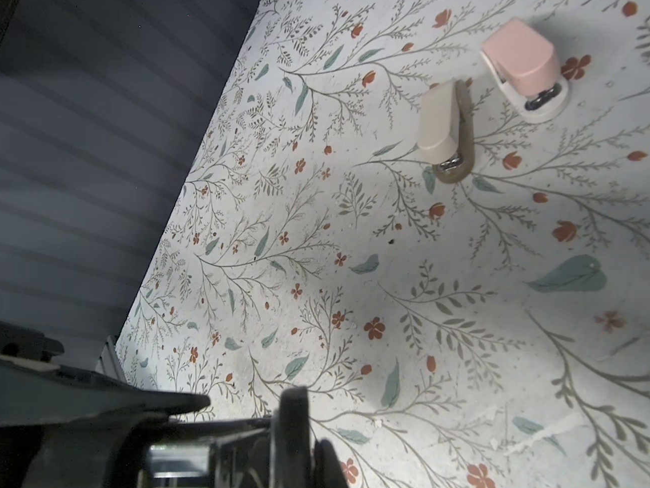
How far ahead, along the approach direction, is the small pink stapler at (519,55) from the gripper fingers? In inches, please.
6.4

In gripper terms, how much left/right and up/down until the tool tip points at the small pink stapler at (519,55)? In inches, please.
5.2 to the right / 4.0 up

